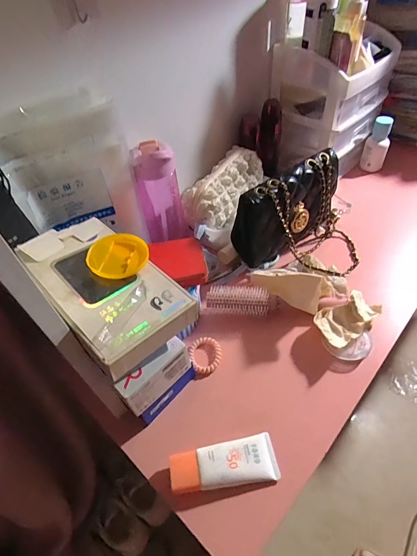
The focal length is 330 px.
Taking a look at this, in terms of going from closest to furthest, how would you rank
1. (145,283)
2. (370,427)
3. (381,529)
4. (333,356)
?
1. (145,283)
2. (333,356)
3. (381,529)
4. (370,427)

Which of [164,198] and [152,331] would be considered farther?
[164,198]

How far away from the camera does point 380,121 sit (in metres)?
0.687

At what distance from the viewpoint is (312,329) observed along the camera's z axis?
499mm

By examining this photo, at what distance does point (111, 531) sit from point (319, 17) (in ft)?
3.809

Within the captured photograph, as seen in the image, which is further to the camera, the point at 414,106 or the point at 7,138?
the point at 414,106

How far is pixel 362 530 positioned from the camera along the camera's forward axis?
89.8 cm

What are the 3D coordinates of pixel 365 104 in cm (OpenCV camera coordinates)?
(31.8, -35.1, 67.1)

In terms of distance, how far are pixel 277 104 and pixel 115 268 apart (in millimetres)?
504

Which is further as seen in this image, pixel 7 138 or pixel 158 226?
pixel 158 226

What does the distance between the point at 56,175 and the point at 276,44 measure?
0.482 m

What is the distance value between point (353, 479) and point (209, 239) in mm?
847

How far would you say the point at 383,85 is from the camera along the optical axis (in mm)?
670

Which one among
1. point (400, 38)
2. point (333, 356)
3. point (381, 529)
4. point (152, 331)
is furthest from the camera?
point (381, 529)

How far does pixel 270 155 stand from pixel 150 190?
1.057ft

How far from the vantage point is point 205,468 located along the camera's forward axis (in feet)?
1.281

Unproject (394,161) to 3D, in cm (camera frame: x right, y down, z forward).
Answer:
(41.7, -26.1, 74.3)

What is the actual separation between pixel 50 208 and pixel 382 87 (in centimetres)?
67.7

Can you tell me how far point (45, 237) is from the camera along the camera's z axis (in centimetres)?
37.2

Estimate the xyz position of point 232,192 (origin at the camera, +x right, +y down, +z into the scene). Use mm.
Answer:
(46, -161, 627)

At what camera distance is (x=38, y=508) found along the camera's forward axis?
0.550m

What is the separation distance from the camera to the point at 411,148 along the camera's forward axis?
78.1 cm

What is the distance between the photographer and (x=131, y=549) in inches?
31.52
